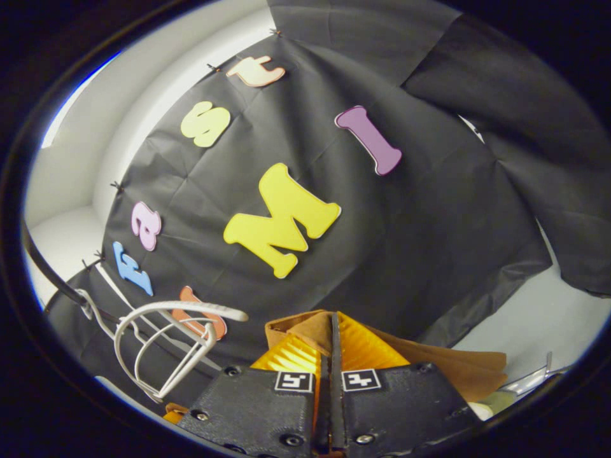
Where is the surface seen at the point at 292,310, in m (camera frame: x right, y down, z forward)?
(-0.052, 0.330, 0.682)

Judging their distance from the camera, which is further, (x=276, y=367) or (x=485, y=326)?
(x=485, y=326)

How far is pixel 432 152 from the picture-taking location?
1.977 ft

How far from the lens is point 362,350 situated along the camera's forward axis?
8.2 centimetres

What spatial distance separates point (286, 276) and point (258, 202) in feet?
0.962

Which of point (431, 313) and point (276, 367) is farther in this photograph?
point (431, 313)

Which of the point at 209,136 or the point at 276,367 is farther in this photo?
the point at 209,136

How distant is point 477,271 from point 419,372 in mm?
973

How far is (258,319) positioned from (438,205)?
2.692 feet

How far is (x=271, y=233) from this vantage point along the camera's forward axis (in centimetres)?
65.6

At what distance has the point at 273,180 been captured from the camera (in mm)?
649

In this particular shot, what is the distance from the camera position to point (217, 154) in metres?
0.674

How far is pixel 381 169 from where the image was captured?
2.054ft

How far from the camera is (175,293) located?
2.268ft

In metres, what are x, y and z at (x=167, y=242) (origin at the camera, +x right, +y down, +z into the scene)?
(-0.562, 0.057, 0.689)

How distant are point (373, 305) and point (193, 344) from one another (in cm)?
77.6

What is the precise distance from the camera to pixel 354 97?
61.6cm

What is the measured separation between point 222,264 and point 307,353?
66.3cm

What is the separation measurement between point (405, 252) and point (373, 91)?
736mm

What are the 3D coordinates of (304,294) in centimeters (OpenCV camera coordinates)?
(-0.7, 26.1, 68.1)

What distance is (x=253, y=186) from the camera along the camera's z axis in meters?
0.658
